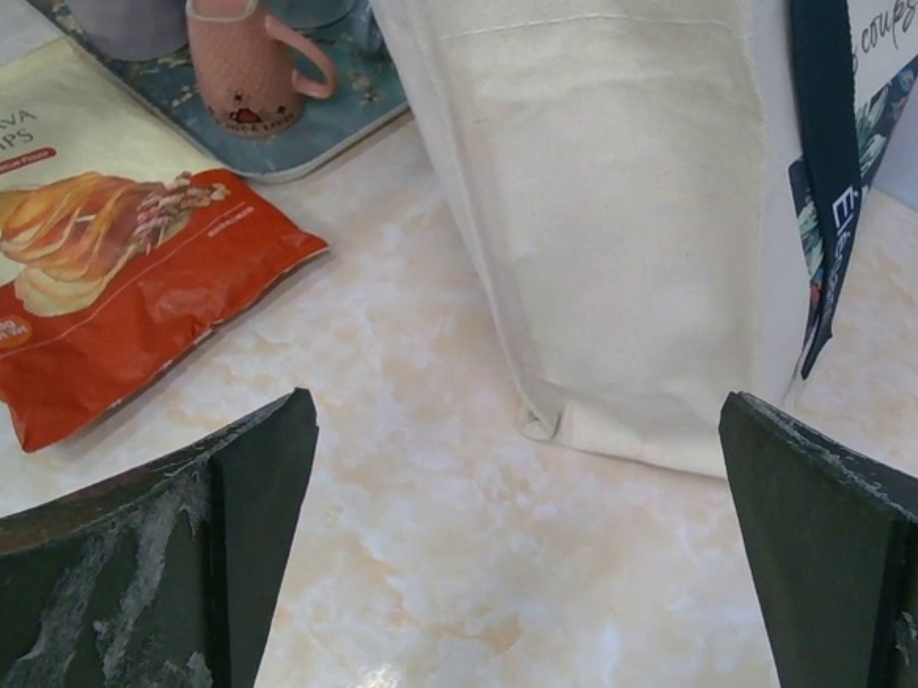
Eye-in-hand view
Question: With respect to the image's vertical axis, is the chips bag at (76, 244) displaced down or up from the tote bag at (593, 51)?
Answer: down

Question: which way does the tote bag at (593, 51) need to move to get to the chips bag at (76, 244)? left or right?
Answer: left

Question: right or left: gripper position relative to the mug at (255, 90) in the photo?
Answer: right

Question: Would the fingertips overshoot the chips bag at (76, 244) if the gripper advanced 370 mm?
Answer: yep

